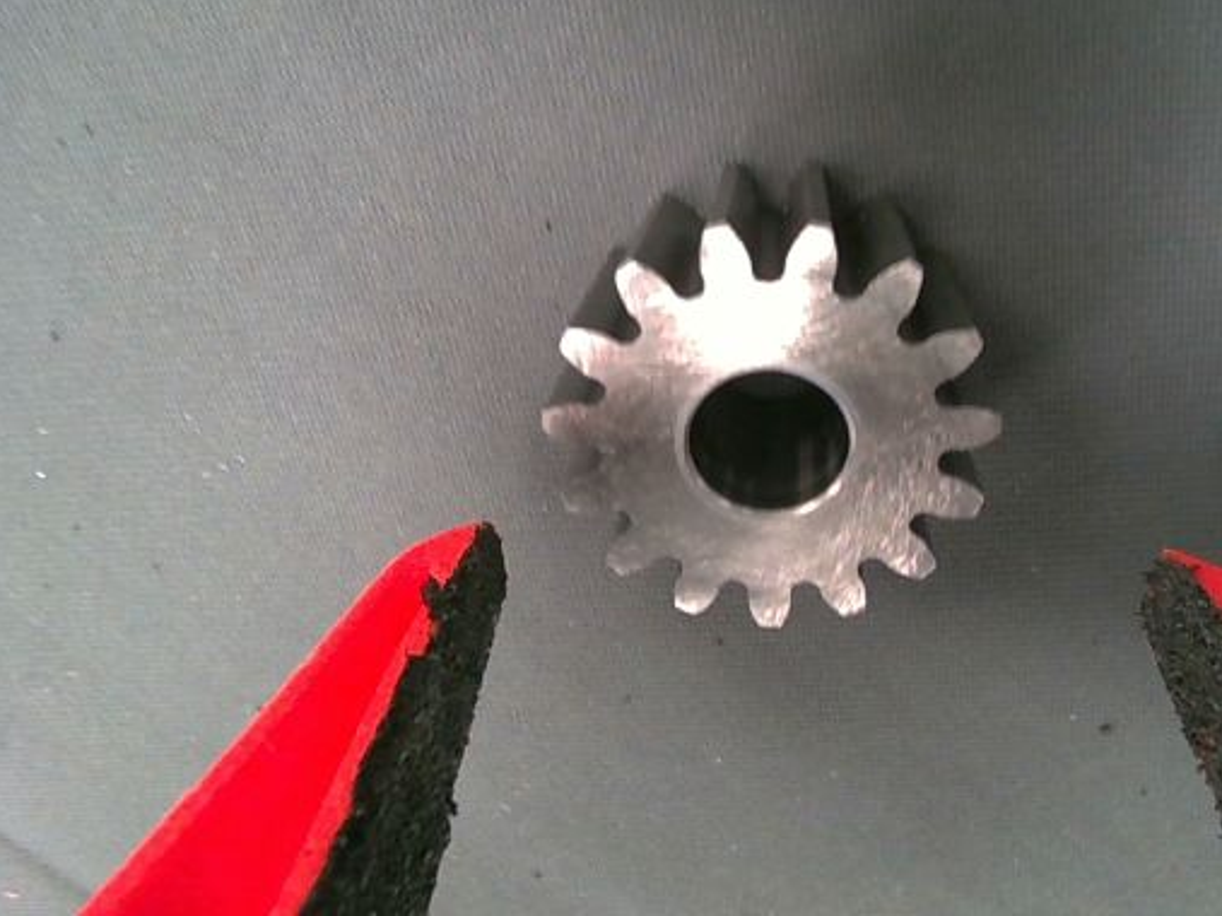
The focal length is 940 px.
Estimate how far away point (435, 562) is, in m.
0.087
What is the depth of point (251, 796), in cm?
6.1
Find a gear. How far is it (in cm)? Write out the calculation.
Location: (758, 492)
Edges: (616, 510), (942, 288)
Span in the image = sqrt((942 - 616)**2 + (510 - 288)**2) = 394 px
True span ~ 3.9 cm
Depth = focal length * true span / span in the image = 940 * 3.9 / 394 = 9.3 cm
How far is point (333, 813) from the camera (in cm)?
6.1
